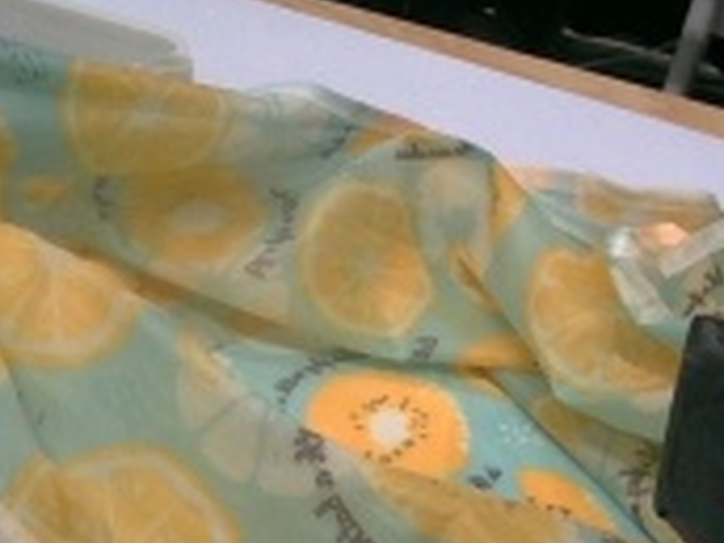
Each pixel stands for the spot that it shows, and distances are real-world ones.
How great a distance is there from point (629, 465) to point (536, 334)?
43 millimetres

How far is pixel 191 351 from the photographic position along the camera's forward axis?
0.173 m

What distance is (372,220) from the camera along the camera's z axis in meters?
0.293

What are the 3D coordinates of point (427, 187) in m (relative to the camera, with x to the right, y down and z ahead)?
(0.019, -0.027, 0.300)

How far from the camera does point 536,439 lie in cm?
26.3

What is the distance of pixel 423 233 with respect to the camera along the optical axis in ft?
0.991

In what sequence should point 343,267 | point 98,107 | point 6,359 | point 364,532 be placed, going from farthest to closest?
point 343,267 > point 98,107 > point 6,359 > point 364,532

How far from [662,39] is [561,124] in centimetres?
157.1

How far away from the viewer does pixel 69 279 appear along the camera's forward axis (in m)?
0.185

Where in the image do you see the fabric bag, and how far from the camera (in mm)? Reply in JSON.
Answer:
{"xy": [338, 343], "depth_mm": 282}

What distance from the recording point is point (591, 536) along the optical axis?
171 mm

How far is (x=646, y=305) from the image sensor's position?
0.254 m

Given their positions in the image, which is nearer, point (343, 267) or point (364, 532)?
point (364, 532)

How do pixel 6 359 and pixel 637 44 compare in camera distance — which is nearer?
pixel 6 359

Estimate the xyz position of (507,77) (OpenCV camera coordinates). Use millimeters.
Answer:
(71, -97, 486)

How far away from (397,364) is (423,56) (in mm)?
259

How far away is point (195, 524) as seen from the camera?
0.550 ft

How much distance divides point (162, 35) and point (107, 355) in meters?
0.242
